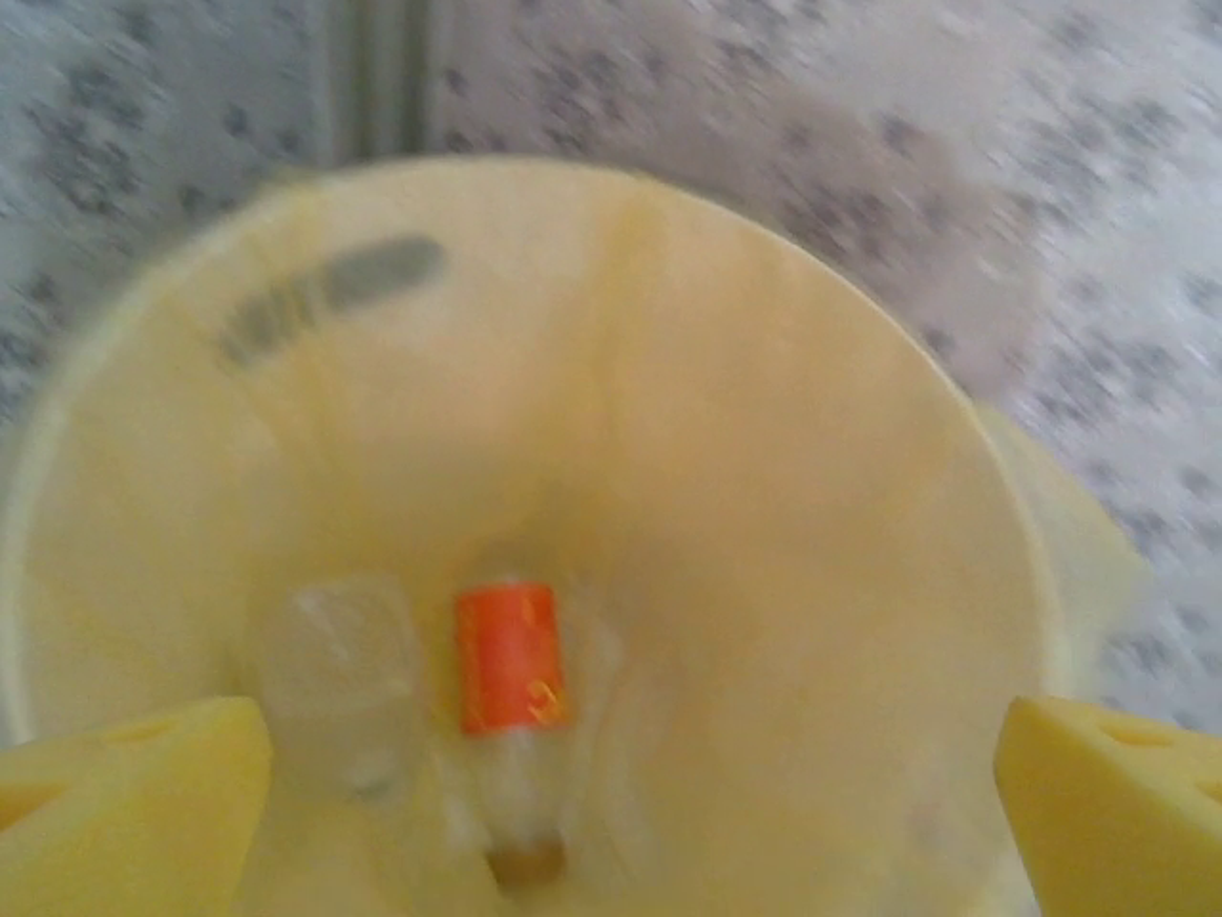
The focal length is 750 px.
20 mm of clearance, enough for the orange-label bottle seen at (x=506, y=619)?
No
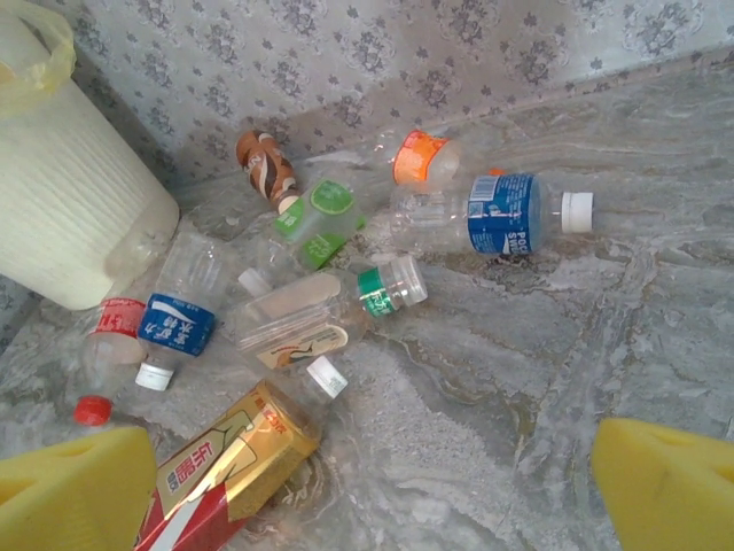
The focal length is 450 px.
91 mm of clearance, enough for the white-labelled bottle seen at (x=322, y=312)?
Yes
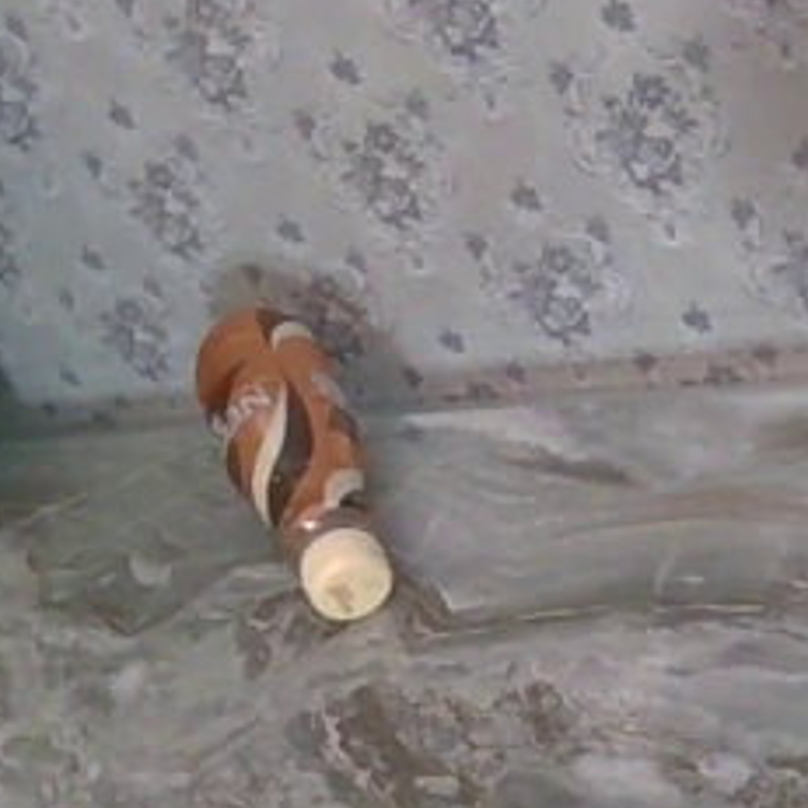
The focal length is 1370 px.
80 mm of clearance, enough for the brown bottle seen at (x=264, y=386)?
Yes
